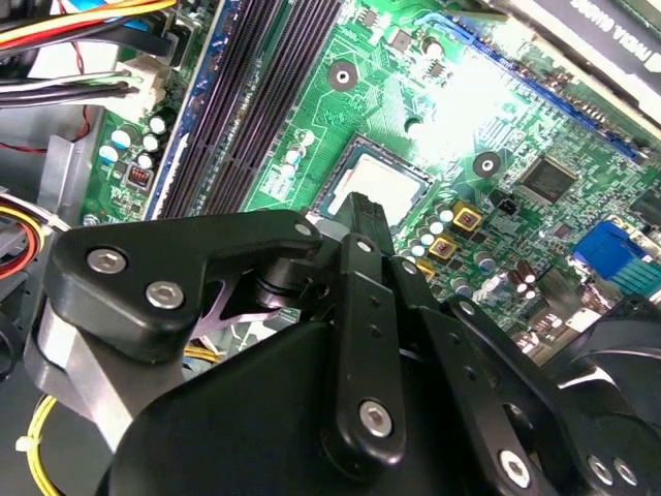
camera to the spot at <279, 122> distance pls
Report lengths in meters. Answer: Close to 0.167 meters.
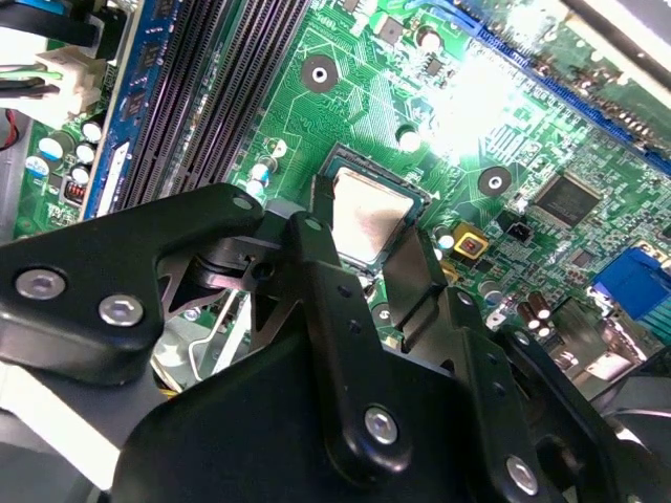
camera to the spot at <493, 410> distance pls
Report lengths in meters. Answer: Close to 0.080 meters.
